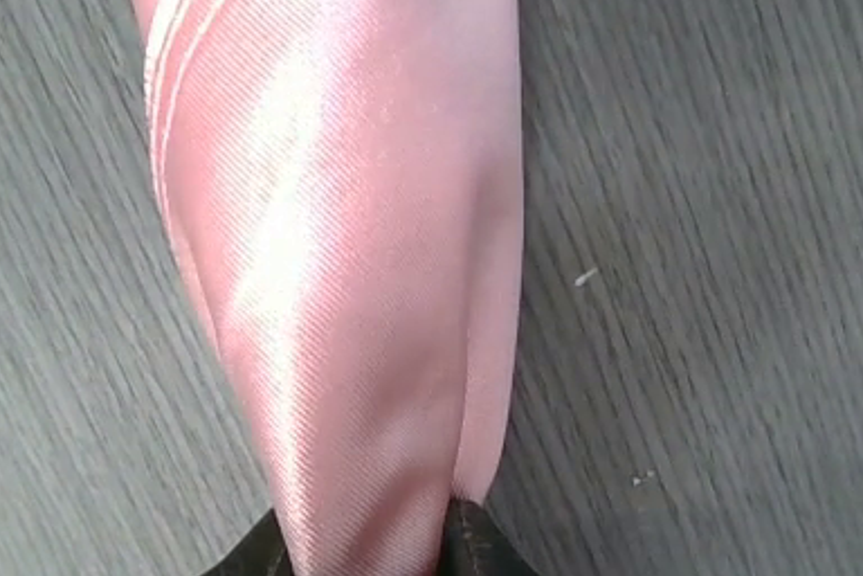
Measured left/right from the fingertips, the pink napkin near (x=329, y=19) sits 0.006 meters left.
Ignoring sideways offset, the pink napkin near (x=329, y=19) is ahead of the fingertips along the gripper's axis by 0.028 meters.
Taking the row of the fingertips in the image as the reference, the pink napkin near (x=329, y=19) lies above it.
